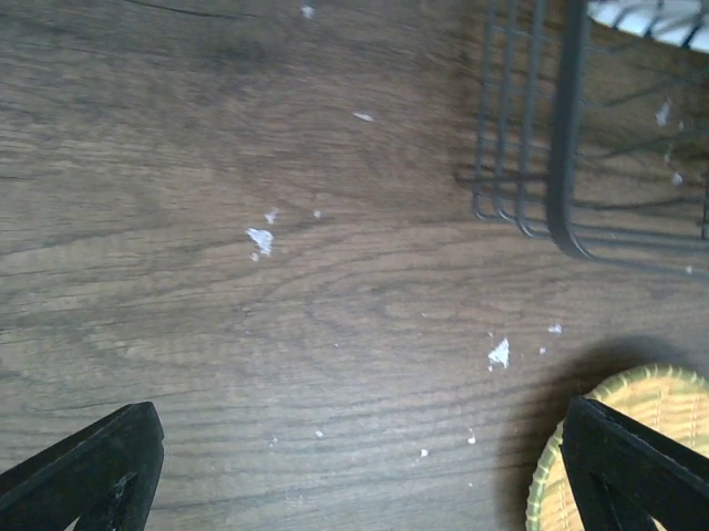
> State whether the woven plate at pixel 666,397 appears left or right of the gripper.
Right
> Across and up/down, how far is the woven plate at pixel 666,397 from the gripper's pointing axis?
0.210 m to the right; 0.132 m down
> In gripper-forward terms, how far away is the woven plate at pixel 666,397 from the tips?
About 0.158 m
